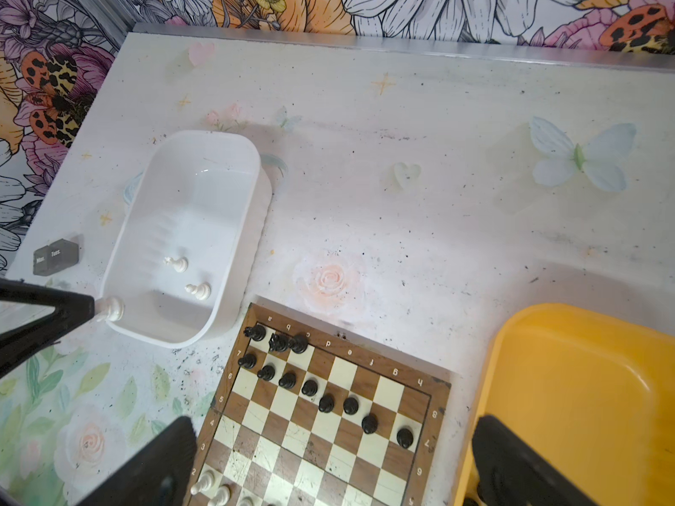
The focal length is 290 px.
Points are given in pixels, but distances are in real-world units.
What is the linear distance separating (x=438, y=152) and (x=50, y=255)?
577 millimetres

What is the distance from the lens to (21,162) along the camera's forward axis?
0.511 m

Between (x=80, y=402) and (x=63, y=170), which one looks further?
(x=63, y=170)

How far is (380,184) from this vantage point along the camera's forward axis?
1.218ft

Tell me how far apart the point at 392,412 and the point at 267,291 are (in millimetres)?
196

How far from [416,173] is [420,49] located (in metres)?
0.186

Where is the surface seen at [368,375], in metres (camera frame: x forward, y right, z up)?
(0.296, 0.033, -0.121)

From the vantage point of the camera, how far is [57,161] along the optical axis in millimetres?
559

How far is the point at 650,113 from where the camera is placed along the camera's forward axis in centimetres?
32.8

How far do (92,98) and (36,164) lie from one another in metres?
0.164

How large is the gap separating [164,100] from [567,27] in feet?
1.948

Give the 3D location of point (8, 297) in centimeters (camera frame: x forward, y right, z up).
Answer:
(14.8, -17.3, -2.2)

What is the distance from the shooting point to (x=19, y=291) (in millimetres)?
153

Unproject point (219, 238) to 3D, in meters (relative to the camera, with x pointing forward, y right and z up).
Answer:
(0.395, -0.164, 0.018)

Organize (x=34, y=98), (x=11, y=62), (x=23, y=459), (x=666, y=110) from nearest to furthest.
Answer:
(x=666, y=110) < (x=23, y=459) < (x=11, y=62) < (x=34, y=98)

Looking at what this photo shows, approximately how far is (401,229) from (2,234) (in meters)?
0.689

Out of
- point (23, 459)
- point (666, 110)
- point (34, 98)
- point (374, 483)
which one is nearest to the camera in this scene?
point (374, 483)

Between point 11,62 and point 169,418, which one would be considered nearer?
point 169,418

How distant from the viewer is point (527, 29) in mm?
388

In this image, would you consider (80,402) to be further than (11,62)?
No

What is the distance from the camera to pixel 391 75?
41.4 cm

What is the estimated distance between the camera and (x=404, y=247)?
1.121 ft

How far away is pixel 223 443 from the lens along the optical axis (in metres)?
0.306
